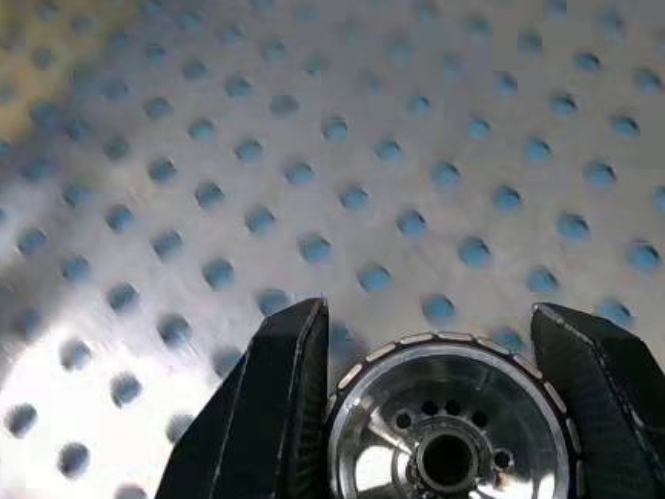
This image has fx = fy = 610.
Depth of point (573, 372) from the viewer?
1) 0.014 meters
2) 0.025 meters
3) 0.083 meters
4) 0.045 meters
3
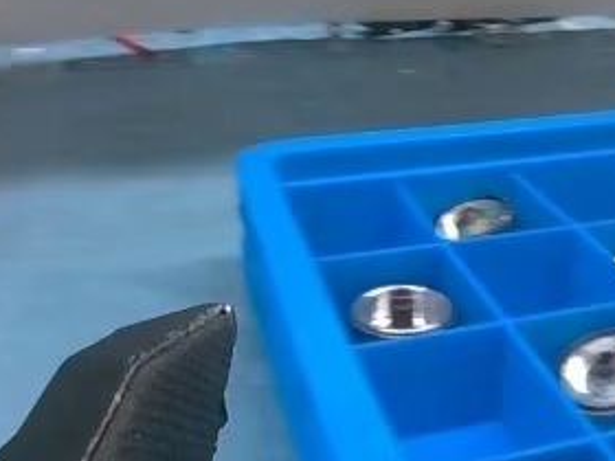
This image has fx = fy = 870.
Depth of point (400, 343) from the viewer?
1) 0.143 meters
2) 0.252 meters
2
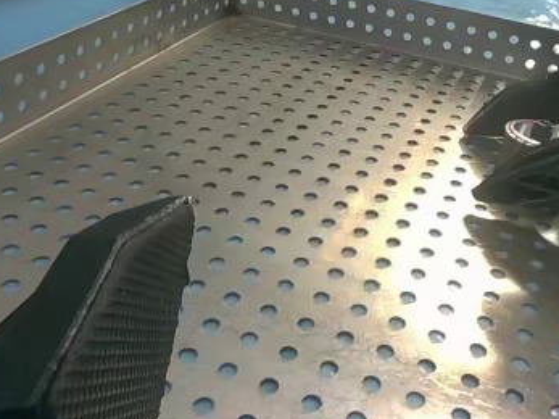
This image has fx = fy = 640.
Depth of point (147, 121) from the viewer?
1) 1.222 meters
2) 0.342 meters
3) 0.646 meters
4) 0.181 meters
2
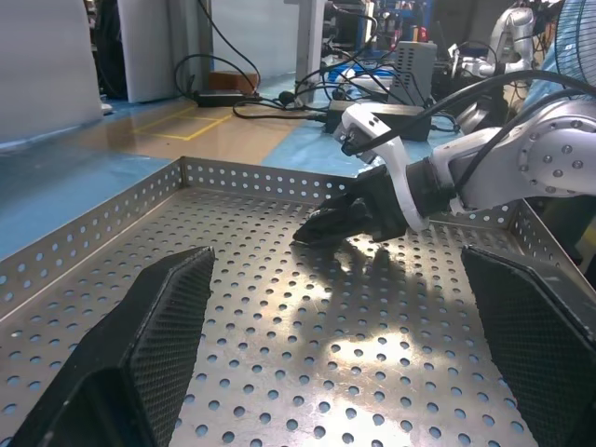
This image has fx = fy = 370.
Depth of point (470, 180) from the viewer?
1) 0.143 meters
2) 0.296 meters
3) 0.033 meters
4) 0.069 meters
2
